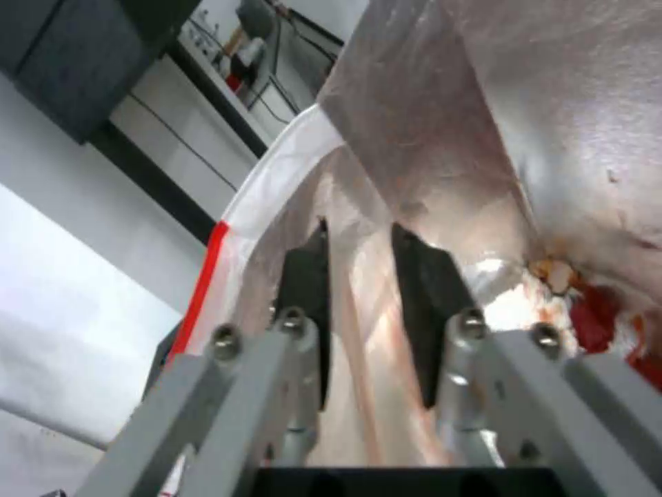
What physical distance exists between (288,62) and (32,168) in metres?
1.655

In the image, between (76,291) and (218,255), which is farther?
(76,291)

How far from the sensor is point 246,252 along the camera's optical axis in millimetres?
225

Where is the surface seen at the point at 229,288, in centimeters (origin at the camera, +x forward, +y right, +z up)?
(21.7, -6.7, -1.8)

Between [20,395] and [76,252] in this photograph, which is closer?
[76,252]

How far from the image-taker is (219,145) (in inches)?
47.40

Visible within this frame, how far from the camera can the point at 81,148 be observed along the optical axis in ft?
2.458

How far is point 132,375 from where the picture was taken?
882 mm

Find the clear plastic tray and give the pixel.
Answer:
[358,332]

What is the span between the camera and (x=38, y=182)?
646mm

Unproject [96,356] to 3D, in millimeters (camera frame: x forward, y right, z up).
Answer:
(834, -589, -199)

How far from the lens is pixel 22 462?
2.991ft

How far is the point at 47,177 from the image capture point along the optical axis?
0.664m

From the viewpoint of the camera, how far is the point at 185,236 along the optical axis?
0.906 m

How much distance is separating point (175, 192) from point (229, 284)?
662 millimetres

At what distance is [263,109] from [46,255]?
46.15 inches

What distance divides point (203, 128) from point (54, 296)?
616 millimetres

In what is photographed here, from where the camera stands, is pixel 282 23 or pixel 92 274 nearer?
pixel 92 274
